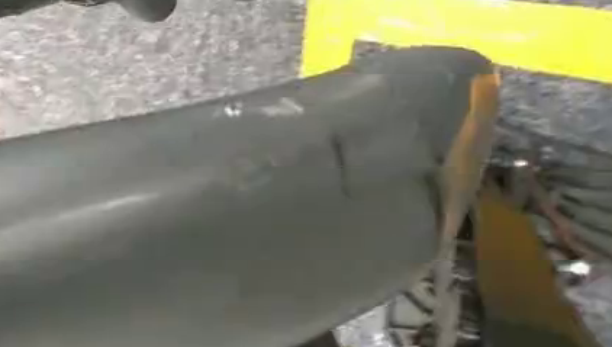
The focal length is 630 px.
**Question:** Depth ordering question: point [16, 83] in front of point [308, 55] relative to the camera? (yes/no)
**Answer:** no

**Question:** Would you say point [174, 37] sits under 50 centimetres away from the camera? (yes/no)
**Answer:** no

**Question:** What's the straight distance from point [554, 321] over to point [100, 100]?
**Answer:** Straight line: 84.2 centimetres.

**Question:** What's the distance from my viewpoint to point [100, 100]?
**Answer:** Somewhere near 99.7 centimetres.

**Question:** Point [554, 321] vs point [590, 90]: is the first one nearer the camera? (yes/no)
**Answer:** yes

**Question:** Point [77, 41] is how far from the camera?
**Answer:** Somewhere near 100.4 centimetres.

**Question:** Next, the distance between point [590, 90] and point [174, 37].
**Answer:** Roughly 54.6 centimetres in a straight line.

